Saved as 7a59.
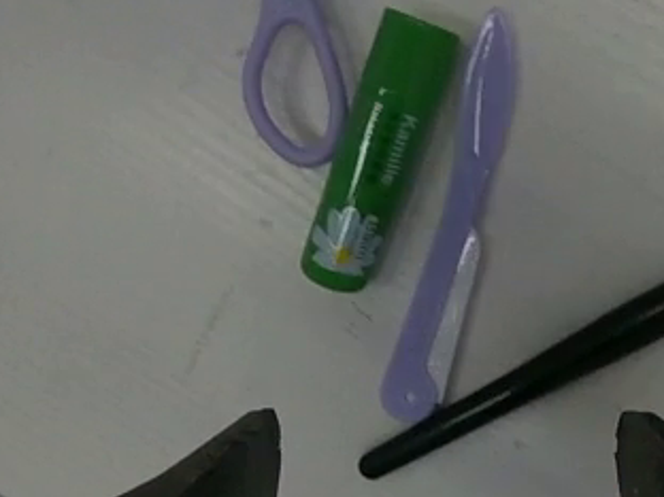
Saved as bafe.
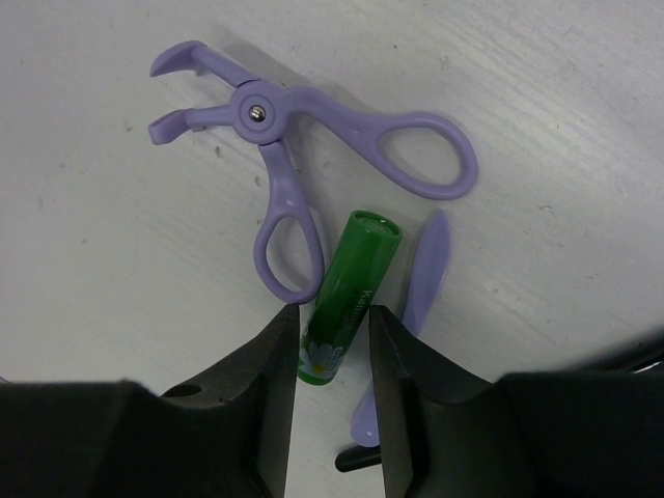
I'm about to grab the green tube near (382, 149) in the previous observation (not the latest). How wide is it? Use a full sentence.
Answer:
The green tube near (382, 149) in the previous observation (not the latest) measures 0.017 m across.
